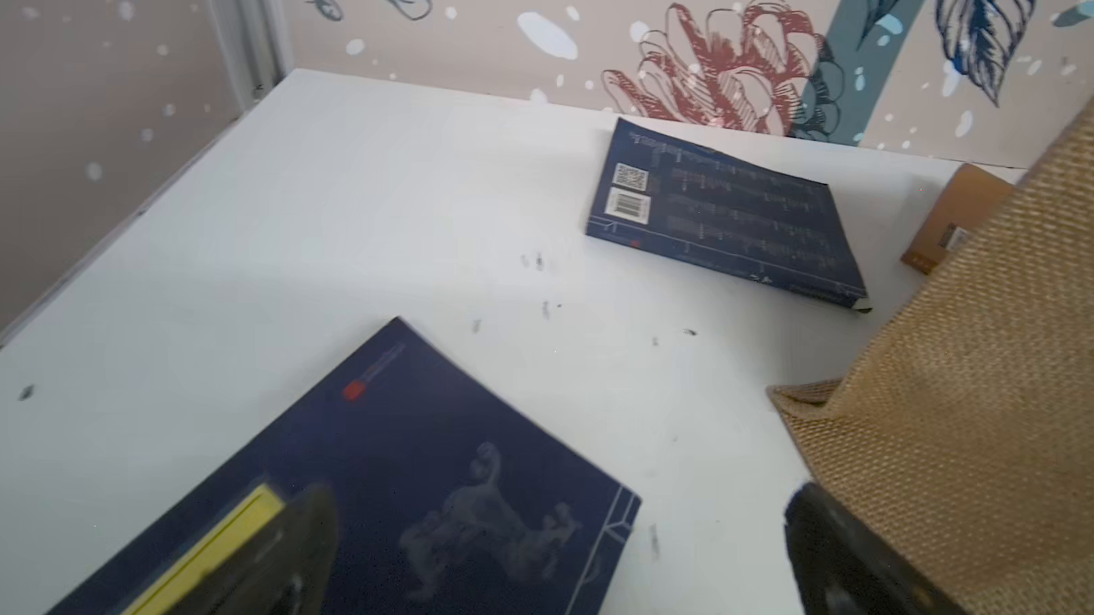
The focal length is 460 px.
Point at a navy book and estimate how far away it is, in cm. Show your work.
Position in the image: (688, 204)
Edges: (600, 175), (850, 249)
Size in the image = sqrt((850 - 600)^2 + (249 - 175)^2) = 261 px
Real size ≈ 18.5 cm
Distance = focal length * real size / size in the image = 460 * 18.5 / 261 = 32.6 cm
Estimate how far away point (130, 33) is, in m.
0.318
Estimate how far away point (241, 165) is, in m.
0.315
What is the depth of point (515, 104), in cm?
43.8
